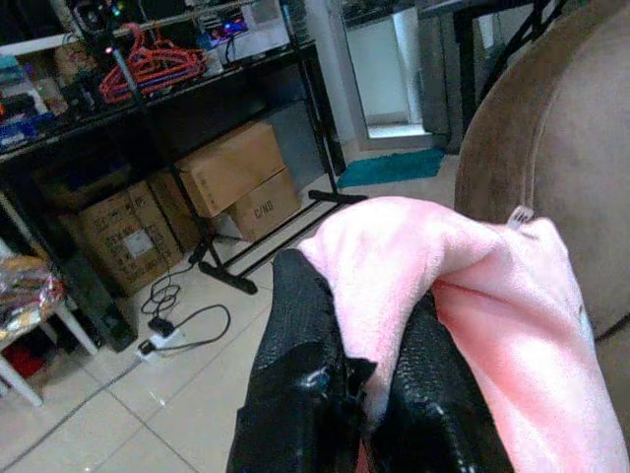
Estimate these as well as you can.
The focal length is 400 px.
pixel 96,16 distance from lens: 1.39 m.
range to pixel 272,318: 0.07 m.
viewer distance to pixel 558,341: 0.10 m.
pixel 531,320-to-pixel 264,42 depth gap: 1.46 m.
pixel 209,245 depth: 1.41 m.
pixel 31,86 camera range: 1.46 m.
